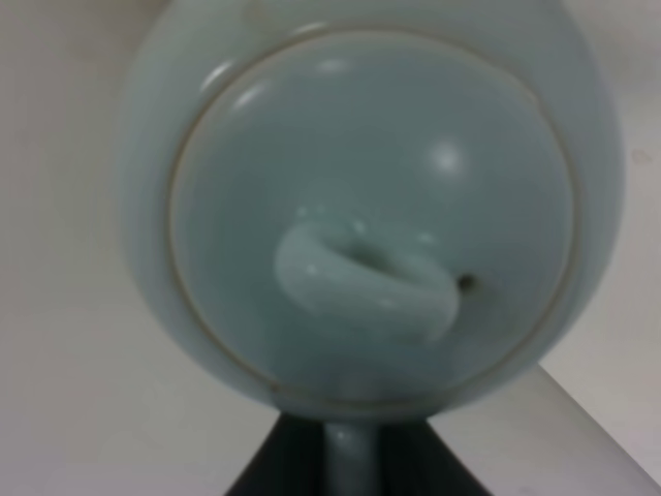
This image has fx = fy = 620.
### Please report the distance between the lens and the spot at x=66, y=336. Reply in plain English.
Its depth is about 0.291 m.

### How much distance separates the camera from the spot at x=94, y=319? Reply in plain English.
It's about 0.289 m away.

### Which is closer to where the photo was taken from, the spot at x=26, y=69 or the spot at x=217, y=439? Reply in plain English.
The spot at x=26, y=69 is closest.

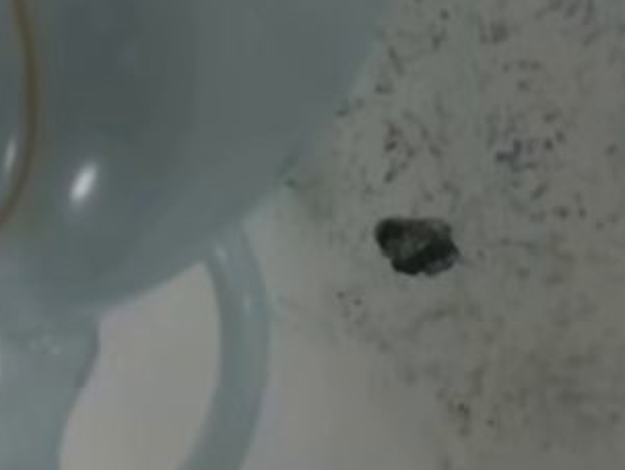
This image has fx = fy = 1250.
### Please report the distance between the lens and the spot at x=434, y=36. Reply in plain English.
Its depth is about 0.162 m.

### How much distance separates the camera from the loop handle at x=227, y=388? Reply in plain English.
It's about 0.201 m away.

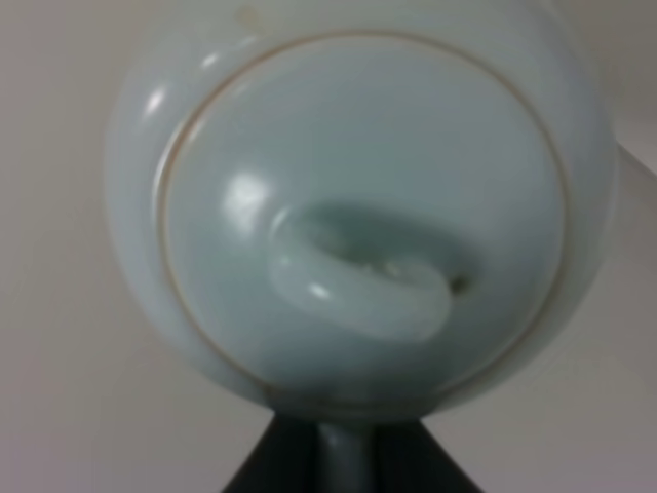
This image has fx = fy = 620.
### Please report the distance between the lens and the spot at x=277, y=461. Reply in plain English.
Its depth is about 0.089 m.

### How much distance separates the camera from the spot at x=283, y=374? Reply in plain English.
It's about 0.112 m away.

